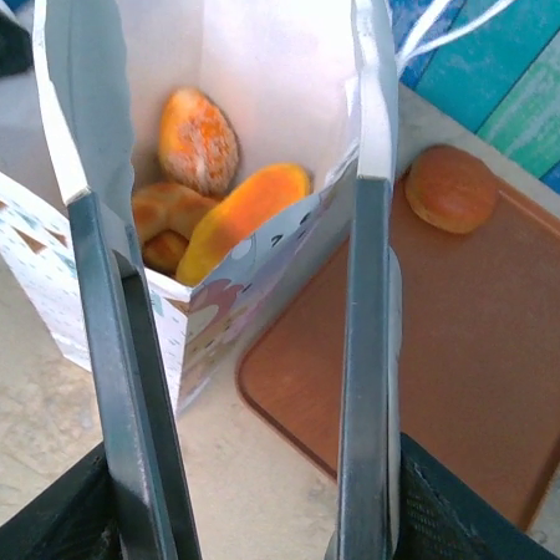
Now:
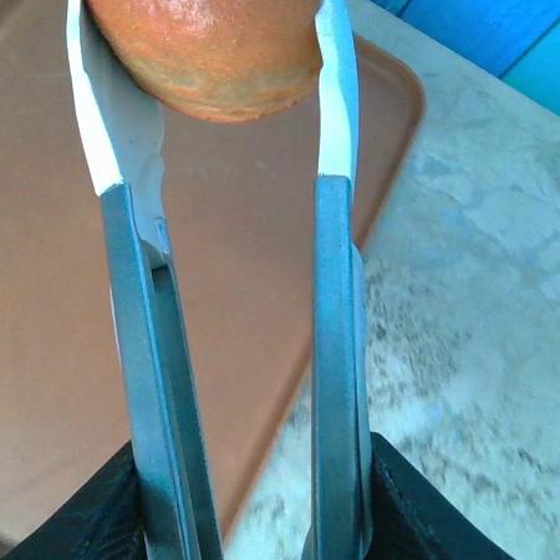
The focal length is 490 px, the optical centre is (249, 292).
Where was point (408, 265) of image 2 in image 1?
out of view
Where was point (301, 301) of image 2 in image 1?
[556, 405]
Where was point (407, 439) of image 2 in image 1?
out of view
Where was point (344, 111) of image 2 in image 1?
moved
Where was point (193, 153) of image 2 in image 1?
[490, 299]
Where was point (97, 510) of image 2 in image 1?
on the gripper
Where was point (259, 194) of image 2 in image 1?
[529, 332]
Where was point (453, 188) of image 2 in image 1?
out of view
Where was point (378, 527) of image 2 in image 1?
on the gripper
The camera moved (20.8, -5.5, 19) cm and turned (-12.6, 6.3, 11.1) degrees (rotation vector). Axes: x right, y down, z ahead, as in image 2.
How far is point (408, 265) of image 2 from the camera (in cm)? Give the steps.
Same point in image 1: out of view, so can't triangulate
Depth ≈ 31.8 cm
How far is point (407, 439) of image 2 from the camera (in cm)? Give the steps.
Same point in image 1: out of view, so can't triangulate
Depth ≈ 29.1 cm
